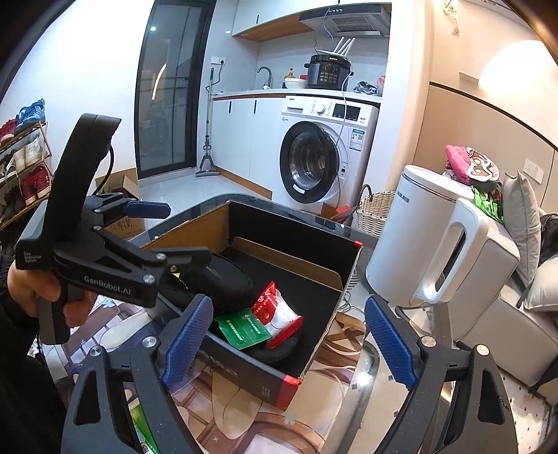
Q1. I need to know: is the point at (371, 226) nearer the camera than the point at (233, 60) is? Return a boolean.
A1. true

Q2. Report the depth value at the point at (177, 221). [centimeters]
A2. 51.0 centimeters

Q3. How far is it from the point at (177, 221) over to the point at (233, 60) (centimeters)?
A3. 230.2 centimeters

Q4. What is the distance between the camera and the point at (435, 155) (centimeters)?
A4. 112.3 centimeters

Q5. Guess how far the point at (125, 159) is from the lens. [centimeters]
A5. 107.0 centimeters

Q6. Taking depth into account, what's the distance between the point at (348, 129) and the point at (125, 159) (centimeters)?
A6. 143.9 centimeters

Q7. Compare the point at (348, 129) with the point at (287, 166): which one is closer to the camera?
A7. the point at (348, 129)

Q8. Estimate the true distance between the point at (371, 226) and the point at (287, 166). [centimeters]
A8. 72.1 centimeters

